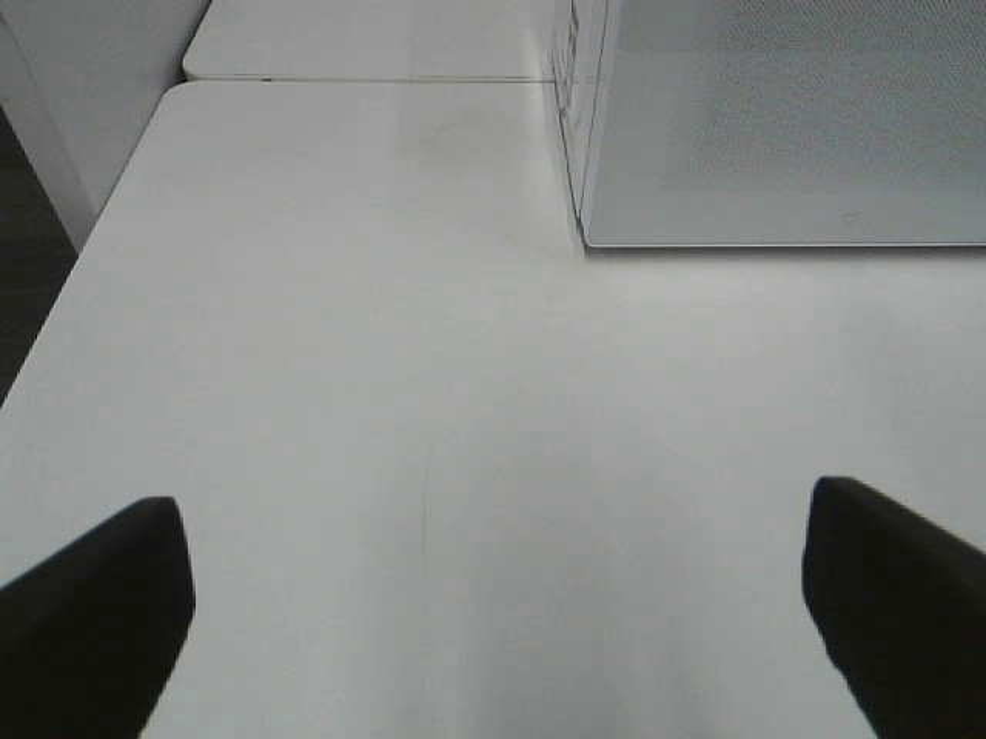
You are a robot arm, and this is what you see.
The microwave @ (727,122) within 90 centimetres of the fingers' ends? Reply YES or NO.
YES

